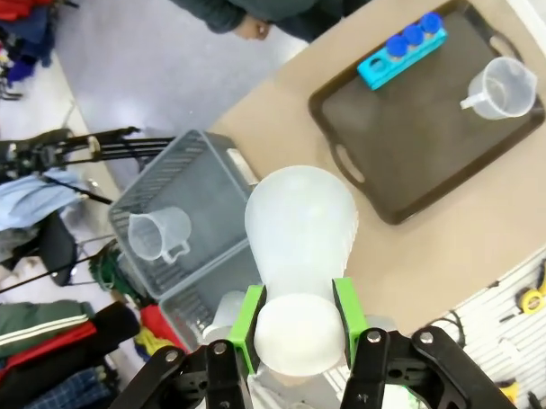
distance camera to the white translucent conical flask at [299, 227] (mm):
175
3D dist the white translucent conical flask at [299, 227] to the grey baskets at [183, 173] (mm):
579
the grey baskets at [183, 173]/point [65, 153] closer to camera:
grey baskets at [183, 173]
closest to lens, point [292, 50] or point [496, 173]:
point [496, 173]
